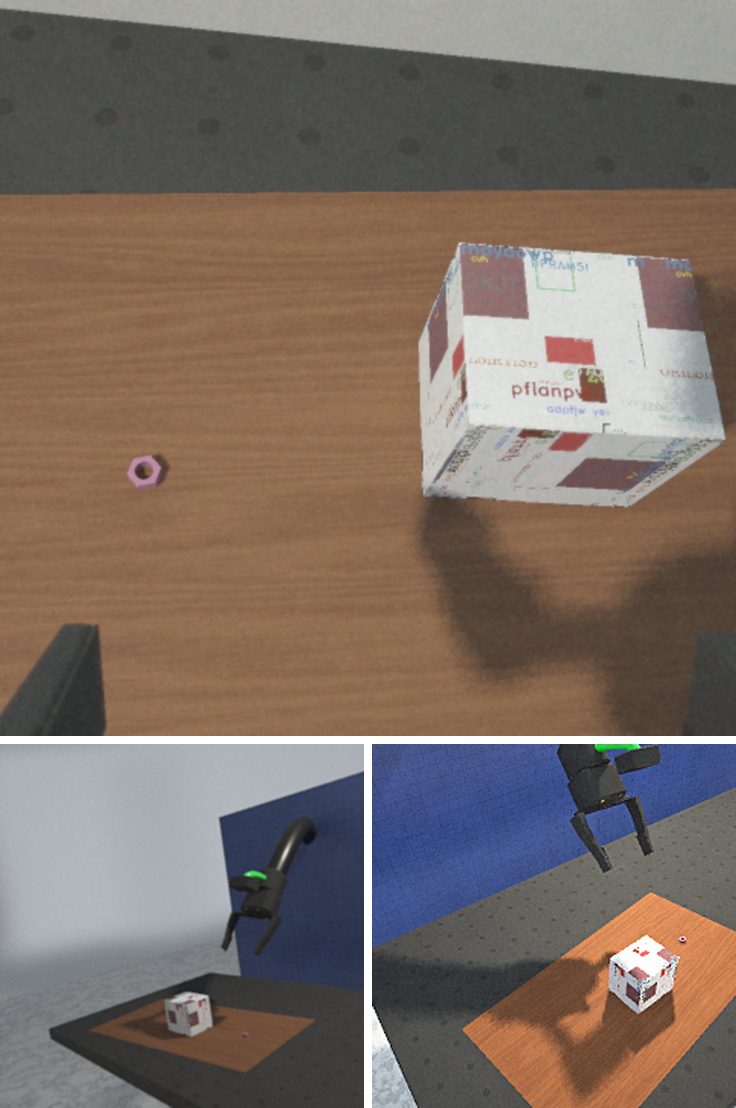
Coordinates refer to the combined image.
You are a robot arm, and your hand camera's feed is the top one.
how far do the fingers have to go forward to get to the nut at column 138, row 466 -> About 15.3 cm
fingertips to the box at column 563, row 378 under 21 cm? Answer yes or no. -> Yes
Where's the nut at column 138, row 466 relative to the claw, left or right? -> Left
